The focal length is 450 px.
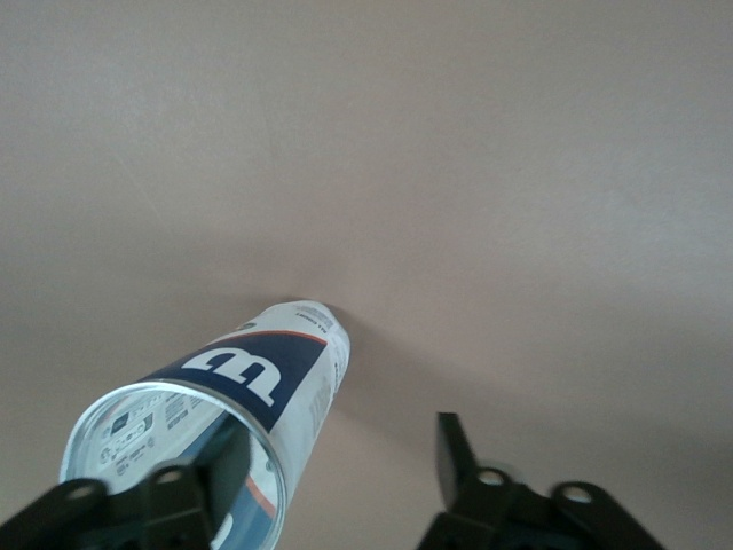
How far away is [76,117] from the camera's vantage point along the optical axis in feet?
1.124

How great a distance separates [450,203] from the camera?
323 mm

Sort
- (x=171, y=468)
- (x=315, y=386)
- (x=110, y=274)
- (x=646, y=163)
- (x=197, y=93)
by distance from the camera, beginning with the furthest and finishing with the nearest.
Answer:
1. (x=110, y=274)
2. (x=197, y=93)
3. (x=646, y=163)
4. (x=315, y=386)
5. (x=171, y=468)

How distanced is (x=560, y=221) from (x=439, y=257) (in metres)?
0.090

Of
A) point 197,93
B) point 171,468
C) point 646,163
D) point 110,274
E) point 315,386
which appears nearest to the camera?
point 171,468

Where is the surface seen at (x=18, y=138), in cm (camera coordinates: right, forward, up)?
(-27.9, 34.9, 11.3)

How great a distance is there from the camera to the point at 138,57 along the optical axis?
1.090 feet

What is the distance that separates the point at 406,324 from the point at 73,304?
0.895 feet

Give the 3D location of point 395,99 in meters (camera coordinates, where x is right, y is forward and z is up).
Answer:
(0.018, 0.318, 0.130)

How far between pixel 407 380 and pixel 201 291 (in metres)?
0.176

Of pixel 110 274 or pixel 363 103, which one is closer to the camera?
pixel 363 103

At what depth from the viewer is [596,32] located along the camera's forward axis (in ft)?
0.984

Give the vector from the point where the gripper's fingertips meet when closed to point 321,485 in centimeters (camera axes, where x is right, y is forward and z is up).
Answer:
(-3.0, 19.7, -10.5)

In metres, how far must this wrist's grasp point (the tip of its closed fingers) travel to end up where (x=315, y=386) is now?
0.041

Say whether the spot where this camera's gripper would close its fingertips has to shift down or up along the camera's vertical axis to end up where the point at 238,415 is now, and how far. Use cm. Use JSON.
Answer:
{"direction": "up", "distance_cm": 1.9}

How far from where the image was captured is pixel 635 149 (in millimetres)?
307

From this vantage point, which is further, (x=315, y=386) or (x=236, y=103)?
(x=236, y=103)

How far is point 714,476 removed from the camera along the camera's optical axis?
1.079 feet

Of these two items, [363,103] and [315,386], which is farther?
[363,103]

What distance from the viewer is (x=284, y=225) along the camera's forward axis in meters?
0.337

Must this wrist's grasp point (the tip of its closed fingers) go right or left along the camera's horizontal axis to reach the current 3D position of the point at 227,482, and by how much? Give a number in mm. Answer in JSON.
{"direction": "left", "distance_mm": 33}

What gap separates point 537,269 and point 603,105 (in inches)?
4.77

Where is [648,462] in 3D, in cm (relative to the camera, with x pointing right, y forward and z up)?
(21.1, 33.2, -13.8)

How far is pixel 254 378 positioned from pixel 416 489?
0.245 m

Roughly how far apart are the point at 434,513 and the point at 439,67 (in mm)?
341

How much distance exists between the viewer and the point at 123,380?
14.45 inches

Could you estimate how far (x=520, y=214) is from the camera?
320mm
